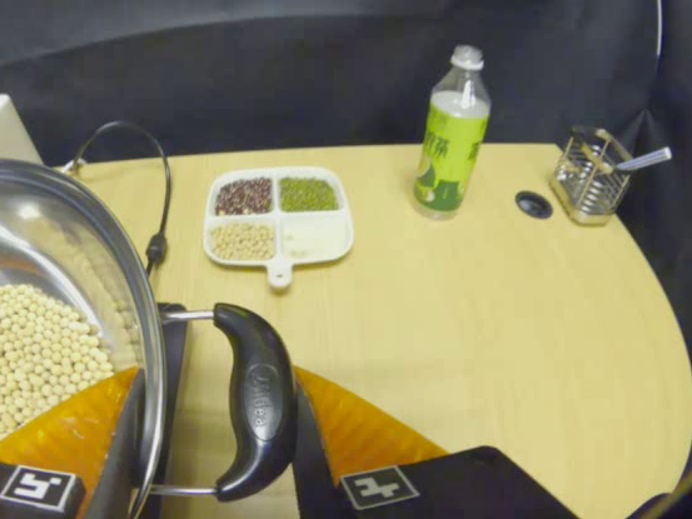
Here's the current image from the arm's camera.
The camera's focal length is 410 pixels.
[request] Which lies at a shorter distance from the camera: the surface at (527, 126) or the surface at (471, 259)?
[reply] the surface at (471, 259)
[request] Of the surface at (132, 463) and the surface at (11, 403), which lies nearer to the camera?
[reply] the surface at (132, 463)
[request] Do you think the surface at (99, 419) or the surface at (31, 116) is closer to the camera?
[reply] the surface at (99, 419)
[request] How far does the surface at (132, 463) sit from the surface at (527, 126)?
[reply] ~0.870 m
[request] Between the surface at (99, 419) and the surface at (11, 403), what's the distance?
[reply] ~0.110 m
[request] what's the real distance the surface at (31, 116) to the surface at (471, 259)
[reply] ~0.725 m
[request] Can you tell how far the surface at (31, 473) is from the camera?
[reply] ~0.058 m
